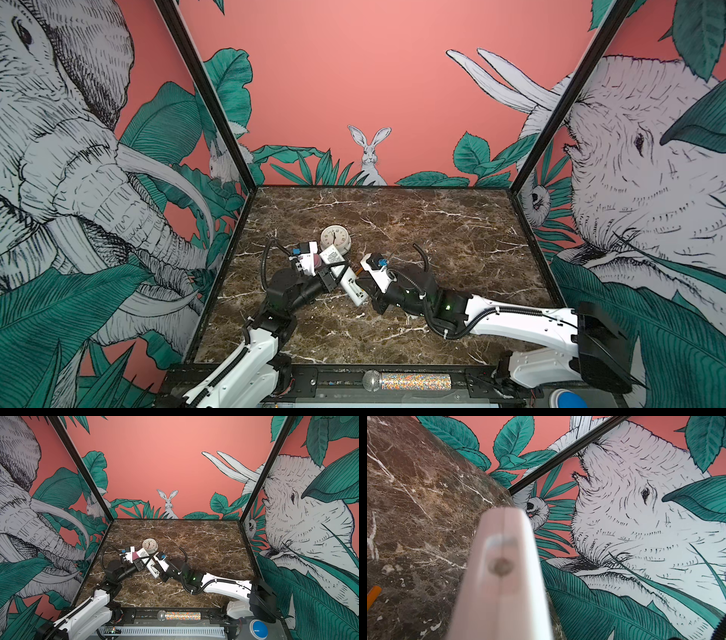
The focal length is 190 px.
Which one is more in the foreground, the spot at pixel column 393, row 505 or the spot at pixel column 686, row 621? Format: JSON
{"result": "spot at pixel column 393, row 505"}
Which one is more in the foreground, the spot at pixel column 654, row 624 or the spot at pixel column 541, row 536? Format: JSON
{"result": "spot at pixel column 654, row 624"}
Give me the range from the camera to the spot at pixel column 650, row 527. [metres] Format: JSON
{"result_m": 0.772}
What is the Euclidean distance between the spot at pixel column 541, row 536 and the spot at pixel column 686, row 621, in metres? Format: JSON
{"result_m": 0.558}
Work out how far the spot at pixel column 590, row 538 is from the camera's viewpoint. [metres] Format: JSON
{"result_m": 0.824}
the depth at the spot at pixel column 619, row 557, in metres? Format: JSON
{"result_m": 0.783}
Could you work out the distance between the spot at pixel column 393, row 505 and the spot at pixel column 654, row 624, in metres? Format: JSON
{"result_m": 0.829}
